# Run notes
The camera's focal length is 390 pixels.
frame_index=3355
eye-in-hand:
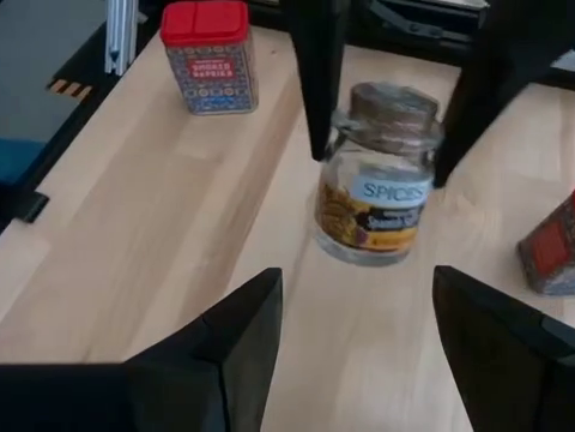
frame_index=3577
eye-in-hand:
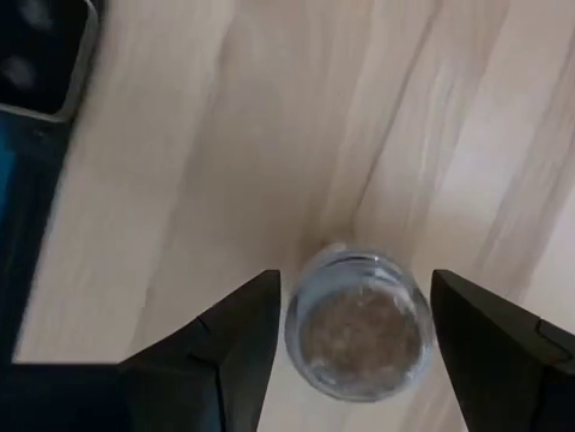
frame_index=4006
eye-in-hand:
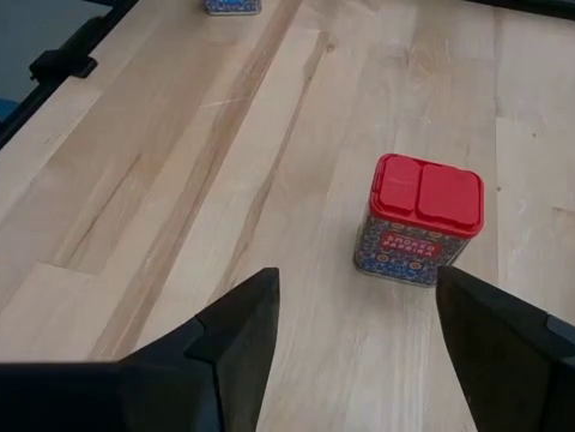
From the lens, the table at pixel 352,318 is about 26.2 centimeters away.
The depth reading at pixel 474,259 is 28.4 centimeters.
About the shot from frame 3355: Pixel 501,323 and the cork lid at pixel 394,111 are 7.5 centimeters apart.
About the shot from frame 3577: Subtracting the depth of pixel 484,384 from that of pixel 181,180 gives 7.6 centimeters.
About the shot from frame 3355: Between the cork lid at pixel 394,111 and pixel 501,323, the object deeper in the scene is the cork lid at pixel 394,111.
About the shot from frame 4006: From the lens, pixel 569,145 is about 34.6 centimeters away.
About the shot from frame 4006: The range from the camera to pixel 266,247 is 29.3 centimeters.
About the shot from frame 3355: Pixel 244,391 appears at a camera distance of 7.4 centimeters.
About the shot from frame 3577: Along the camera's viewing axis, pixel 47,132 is 15.3 centimeters out.
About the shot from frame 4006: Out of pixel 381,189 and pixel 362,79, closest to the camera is pixel 381,189.
